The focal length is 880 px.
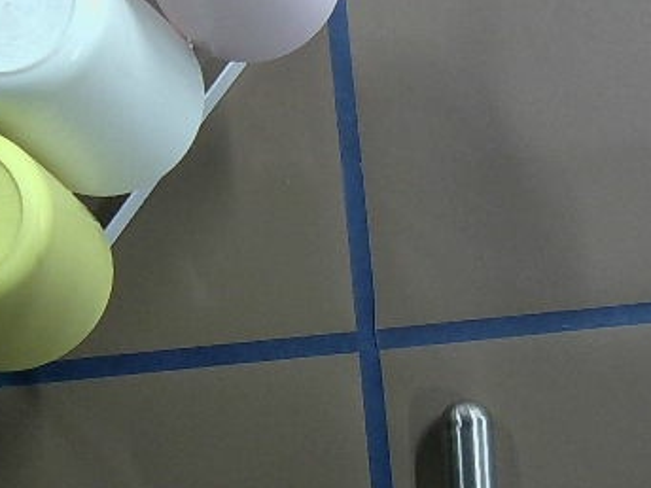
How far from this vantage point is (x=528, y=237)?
0.41 metres

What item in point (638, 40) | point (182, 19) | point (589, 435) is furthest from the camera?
point (638, 40)

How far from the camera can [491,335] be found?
0.41 meters

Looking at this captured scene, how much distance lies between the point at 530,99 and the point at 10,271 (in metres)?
0.26

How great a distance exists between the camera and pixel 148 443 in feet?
1.34

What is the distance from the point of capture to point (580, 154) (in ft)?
1.36

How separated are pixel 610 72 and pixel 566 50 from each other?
0.93 inches

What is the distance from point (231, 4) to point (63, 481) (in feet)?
0.75

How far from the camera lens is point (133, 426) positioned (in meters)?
0.41

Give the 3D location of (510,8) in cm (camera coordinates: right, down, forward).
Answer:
(9.0, -11.4, 43.1)

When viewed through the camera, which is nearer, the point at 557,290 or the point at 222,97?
the point at 557,290

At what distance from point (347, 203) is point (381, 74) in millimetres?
65

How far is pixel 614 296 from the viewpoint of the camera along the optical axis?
402 mm

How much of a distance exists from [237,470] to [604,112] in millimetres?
242

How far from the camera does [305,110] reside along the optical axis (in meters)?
0.43

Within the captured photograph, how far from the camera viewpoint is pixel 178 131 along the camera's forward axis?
336mm

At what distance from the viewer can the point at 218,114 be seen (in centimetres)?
43.5

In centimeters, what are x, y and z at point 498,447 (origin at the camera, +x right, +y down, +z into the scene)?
(7.9, 9.4, 39.4)

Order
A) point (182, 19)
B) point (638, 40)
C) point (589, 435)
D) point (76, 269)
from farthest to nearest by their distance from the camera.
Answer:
point (638, 40) > point (589, 435) > point (182, 19) > point (76, 269)

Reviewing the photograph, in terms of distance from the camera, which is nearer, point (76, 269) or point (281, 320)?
point (76, 269)

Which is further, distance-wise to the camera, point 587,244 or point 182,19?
point 587,244

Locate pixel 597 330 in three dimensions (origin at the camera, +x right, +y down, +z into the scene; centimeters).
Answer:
(12.7, 4.0, 39.9)

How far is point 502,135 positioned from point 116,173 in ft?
0.61
